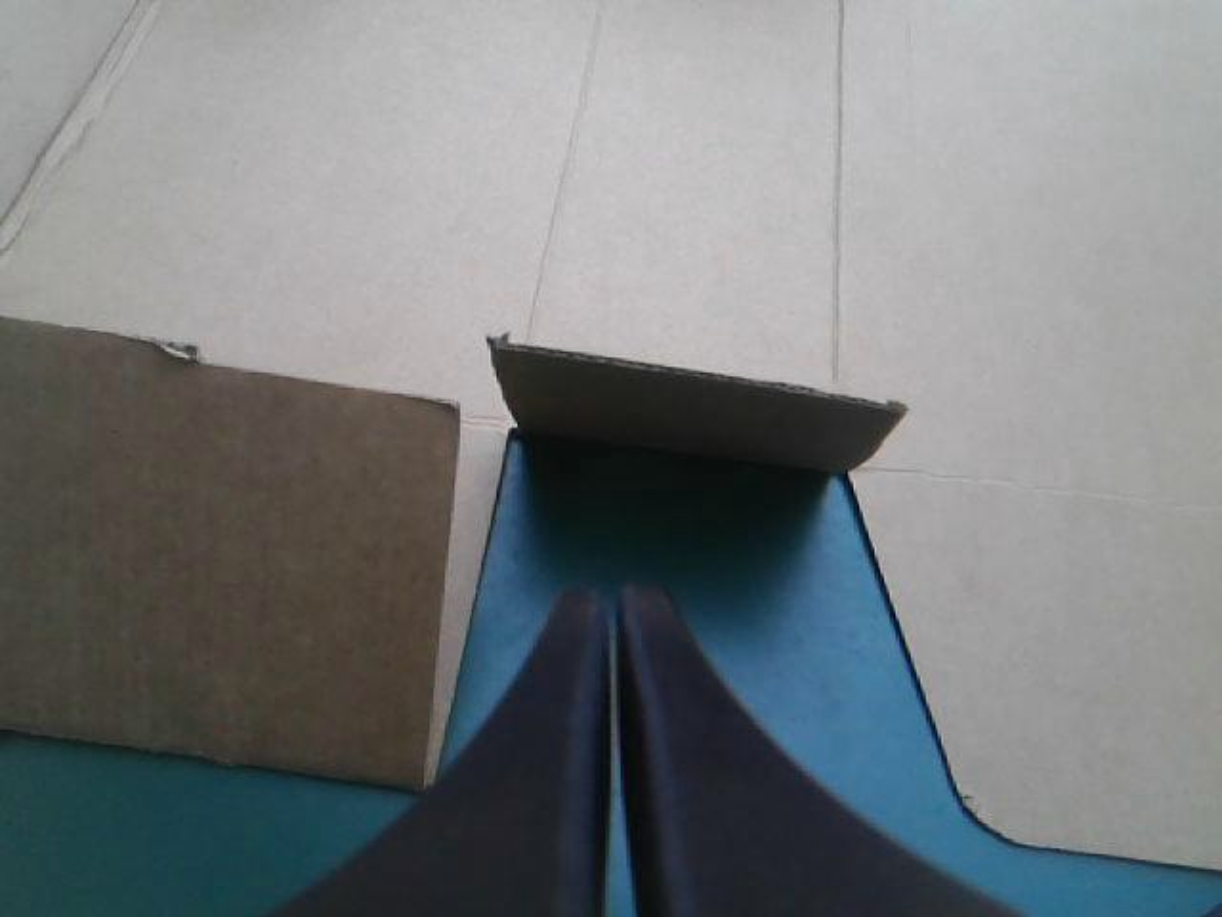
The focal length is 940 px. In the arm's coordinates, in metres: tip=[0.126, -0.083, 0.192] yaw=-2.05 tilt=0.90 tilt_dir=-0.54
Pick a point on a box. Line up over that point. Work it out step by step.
Box: pixel (764, 172)
Where the gripper would land: (577, 813)
Gap right in the image ≈ 0.071 m
Gap up in the image ≈ 0.217 m
Image right, in the arm's axes = (cos(yaw), sin(yaw)) = (cos(-2.05), sin(-2.05)) = (-0.461, -0.887)
Image up, in the arm's axes = (-sin(yaw), cos(yaw)) = (0.887, -0.461)
Move = gap right × image right + gap up × image up = 0.071 × (-0.461, -0.887) + 0.217 × (0.887, -0.461) = (0.160, -0.163) m
New position = tip + move = (0.126, -0.083) + (0.160, -0.163) = (0.286, -0.246) m
Length of the move = √(0.160² + (-0.163)²) = 0.228 m
Lined up before moving (within 0.02 m)? 0.228 ≥ 0.02, so no
